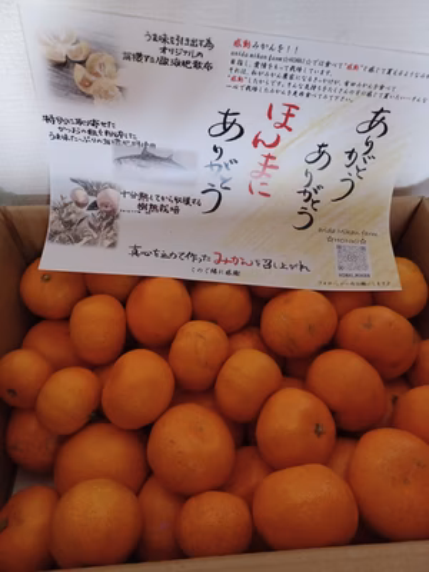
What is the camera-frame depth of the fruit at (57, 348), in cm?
36.8
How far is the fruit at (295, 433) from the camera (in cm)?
29.1
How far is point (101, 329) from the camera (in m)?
0.33
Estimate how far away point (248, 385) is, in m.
0.30
